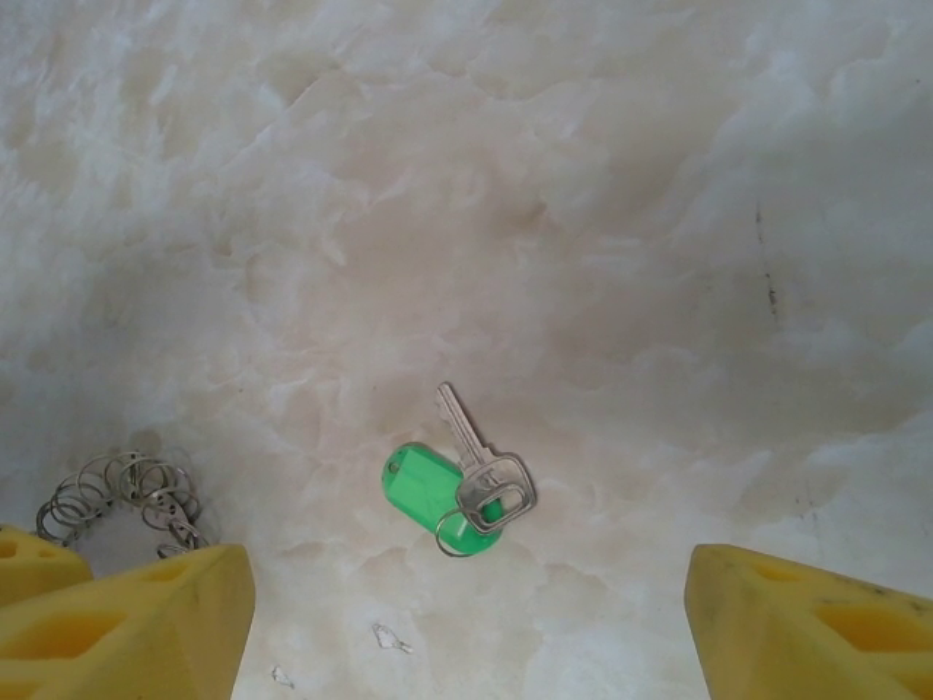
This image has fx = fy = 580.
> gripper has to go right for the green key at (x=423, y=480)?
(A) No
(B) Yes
(A)
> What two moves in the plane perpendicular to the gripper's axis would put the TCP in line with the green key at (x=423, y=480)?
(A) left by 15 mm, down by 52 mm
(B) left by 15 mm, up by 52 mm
(A)
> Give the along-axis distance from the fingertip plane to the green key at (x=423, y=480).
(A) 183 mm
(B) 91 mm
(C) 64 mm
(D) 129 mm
(B)
